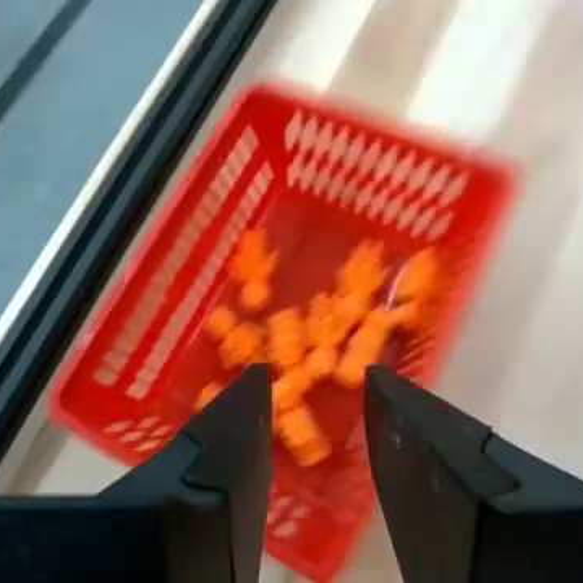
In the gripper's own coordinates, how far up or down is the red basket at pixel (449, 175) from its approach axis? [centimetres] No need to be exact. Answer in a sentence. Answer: In the end effector's frame, the vertical correction needed to align with the red basket at pixel (449, 175) is 3 centimetres up.
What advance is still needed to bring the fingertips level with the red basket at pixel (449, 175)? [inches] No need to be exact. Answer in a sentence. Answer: The gripper's remaining advance to be level with the red basket at pixel (449, 175) is 4 inches.
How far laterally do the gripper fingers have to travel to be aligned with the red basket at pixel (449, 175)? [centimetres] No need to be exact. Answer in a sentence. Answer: The left-right offset of the red basket at pixel (449, 175) with respect to the end effector is 6 centimetres right.
